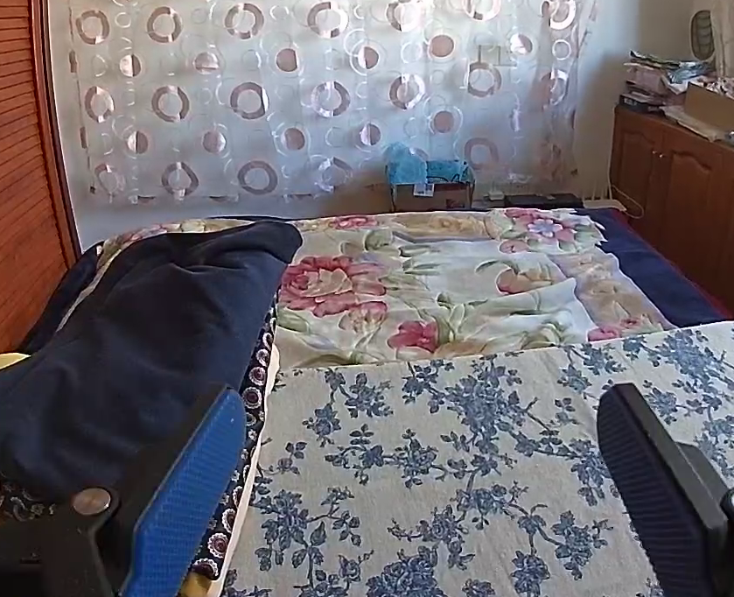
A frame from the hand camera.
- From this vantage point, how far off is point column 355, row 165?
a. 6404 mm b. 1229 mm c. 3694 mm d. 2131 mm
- d
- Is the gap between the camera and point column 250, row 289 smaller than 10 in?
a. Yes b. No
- b
